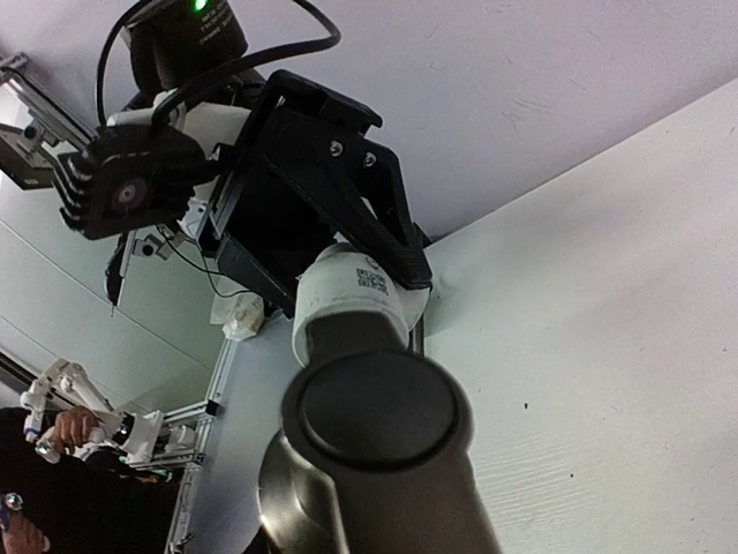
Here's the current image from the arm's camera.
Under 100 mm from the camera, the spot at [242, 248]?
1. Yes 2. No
2.
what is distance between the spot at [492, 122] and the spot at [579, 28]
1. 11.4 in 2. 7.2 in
2.
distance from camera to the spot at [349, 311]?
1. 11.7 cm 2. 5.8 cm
1.
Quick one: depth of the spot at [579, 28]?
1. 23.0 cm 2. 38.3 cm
2.
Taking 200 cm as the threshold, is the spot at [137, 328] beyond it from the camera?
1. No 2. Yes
1.
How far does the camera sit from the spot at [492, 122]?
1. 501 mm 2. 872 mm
1.
